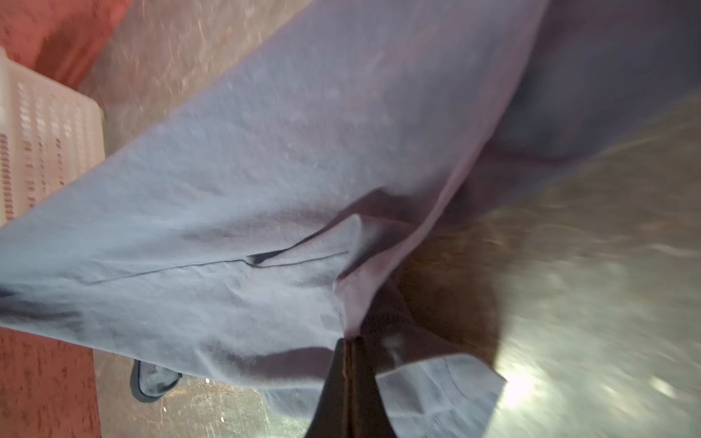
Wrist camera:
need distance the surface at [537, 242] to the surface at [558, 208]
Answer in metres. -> 0.02 metres
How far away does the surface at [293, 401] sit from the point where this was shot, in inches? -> 7 inches
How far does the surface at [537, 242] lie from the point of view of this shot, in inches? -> 5 inches
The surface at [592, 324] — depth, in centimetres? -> 12 centimetres
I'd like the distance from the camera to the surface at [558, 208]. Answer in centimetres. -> 12 centimetres
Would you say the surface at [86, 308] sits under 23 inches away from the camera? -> yes
